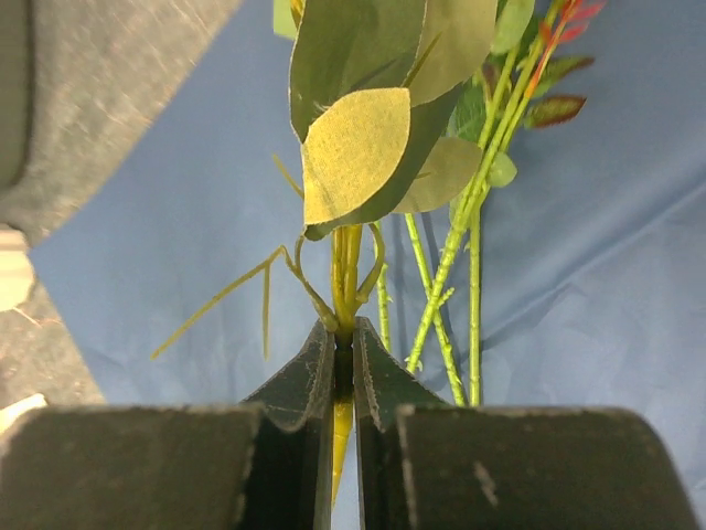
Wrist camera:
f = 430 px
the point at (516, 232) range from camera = 226 mm
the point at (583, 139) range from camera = 210 mm
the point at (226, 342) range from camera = 313 mm
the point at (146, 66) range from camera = 327 mm
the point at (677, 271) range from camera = 201 mm
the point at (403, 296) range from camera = 255 mm
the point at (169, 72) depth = 318 mm
